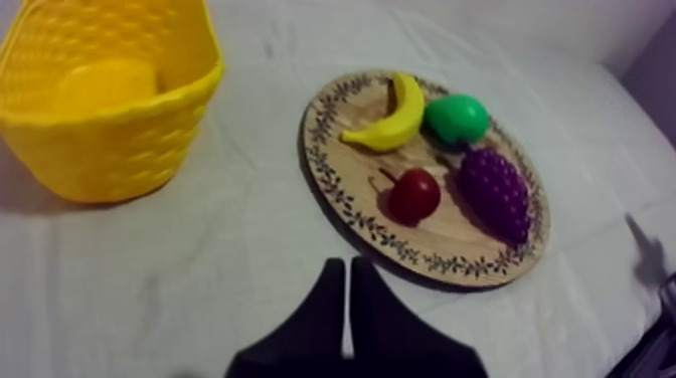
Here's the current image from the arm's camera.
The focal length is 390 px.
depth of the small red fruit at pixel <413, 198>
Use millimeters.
approximately 353 millimetres

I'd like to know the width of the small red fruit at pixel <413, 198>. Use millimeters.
approximately 51 millimetres

